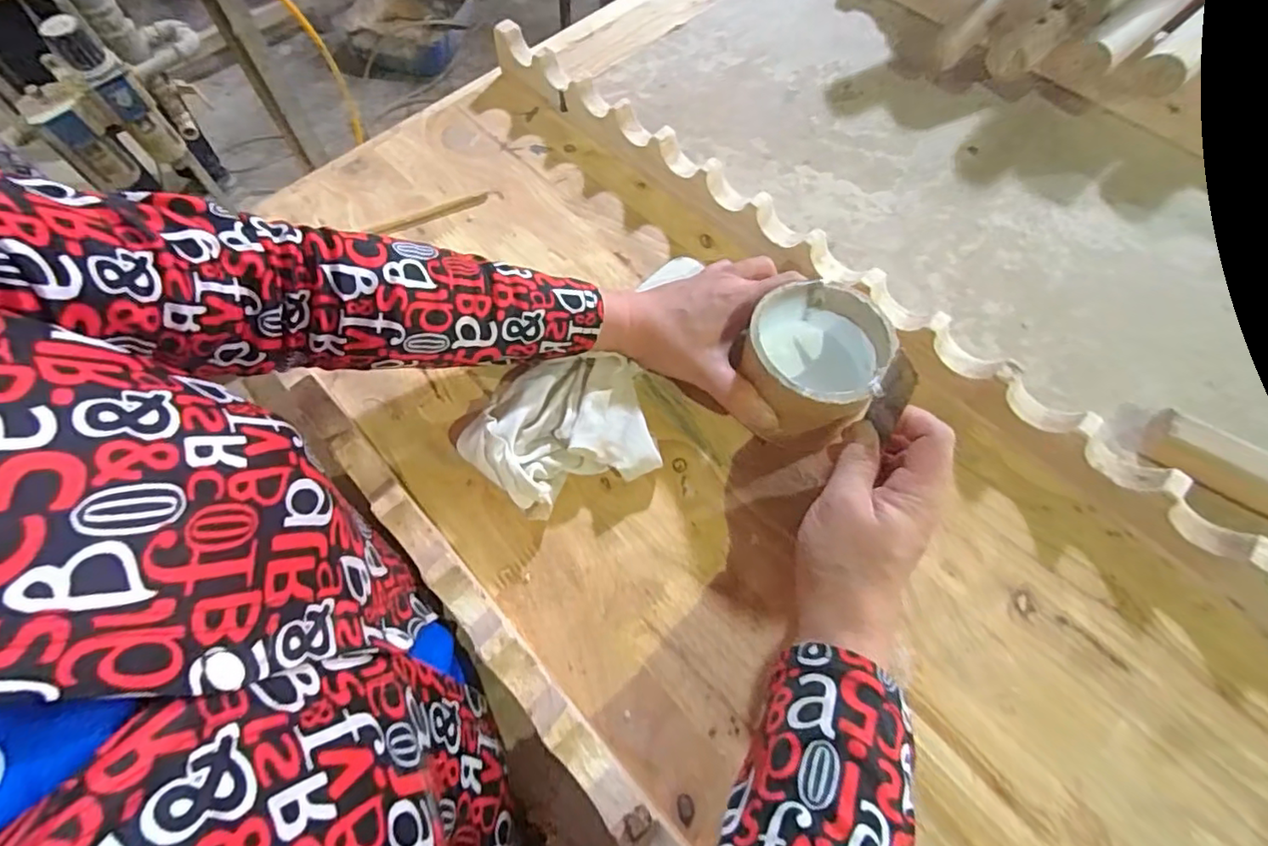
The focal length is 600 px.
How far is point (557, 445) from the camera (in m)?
0.372
